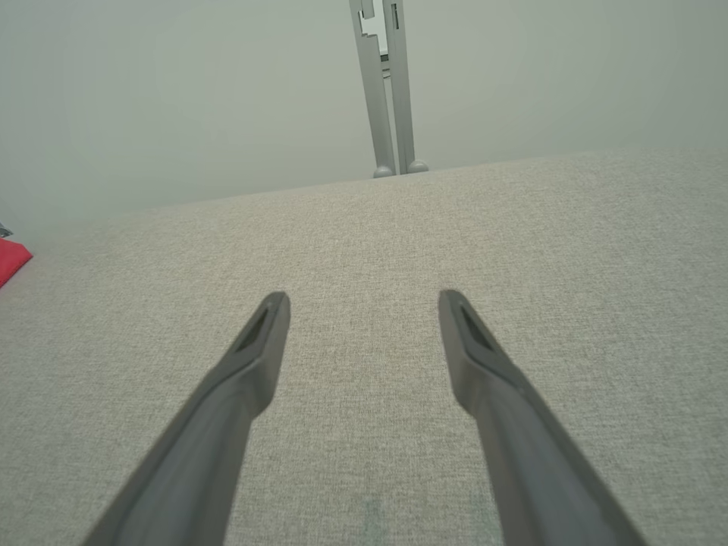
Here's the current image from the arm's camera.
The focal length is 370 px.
**Question:** Not the pixel distance, the real one: how far is the point at [549, 305] from the point at [164, 63]?
**Answer:** roughly 741 millimetres

**Question:** Not the pixel distance, the real one: how far is the point at [566, 130] from the point at [154, 371]?
**Answer:** roughly 752 millimetres

**Question:** Not the pixel distance, the real one: how far is the point at [657, 293] from the point at [34, 119]?
**Answer:** roughly 1040 millimetres

**Question:** Which lies at the greater depth: the point at [34, 119] or the point at [549, 305]?
**Answer:** the point at [34, 119]

**Question:** The point at [566, 130] vs the point at [154, 371], which is nearer the lens?
**Answer:** the point at [154, 371]

**Question:** Could you estimate how far the point at [164, 63] is from the camera?
**Answer:** roughly 647 millimetres

**Question:** What's the z-distance of the point at [657, 293] from the camera?
**Answer:** roughly 241 millimetres

